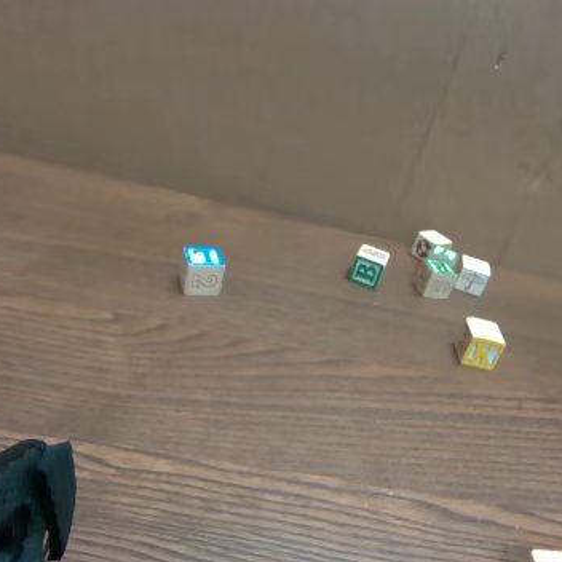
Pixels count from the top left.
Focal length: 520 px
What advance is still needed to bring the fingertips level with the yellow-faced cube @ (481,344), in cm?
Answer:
Approx. 29.8cm.
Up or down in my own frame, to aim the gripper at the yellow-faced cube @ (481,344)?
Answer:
Down.
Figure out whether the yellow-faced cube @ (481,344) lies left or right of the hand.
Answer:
Right.
